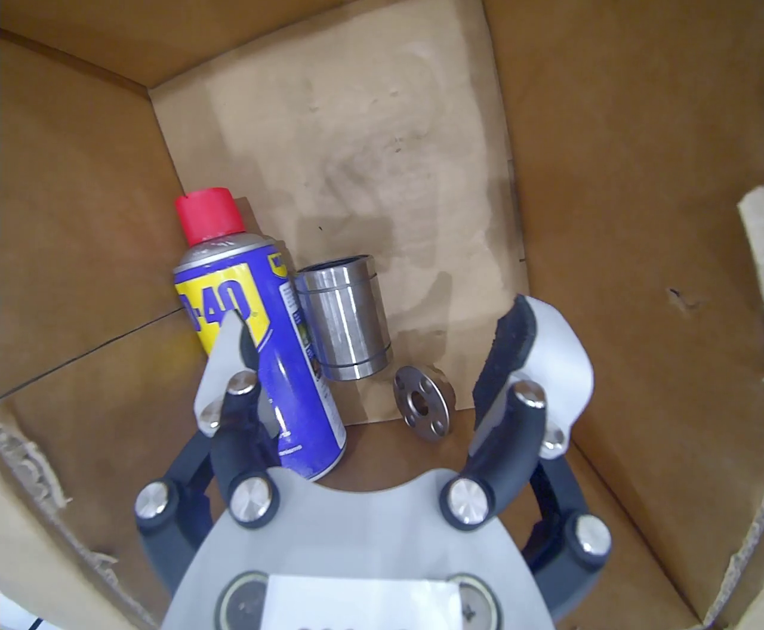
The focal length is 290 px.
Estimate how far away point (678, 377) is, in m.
0.086
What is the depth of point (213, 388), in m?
0.087
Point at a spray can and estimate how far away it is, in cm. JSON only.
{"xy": [262, 333], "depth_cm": 16.3}
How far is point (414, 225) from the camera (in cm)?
19.0
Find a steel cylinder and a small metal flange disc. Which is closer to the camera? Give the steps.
Steel cylinder: pixel (342, 317), depth ≈ 16.3 cm
Small metal flange disc: pixel (423, 402), depth ≈ 21.0 cm
Compare the depths: 16.3 < 21.0
Answer: steel cylinder
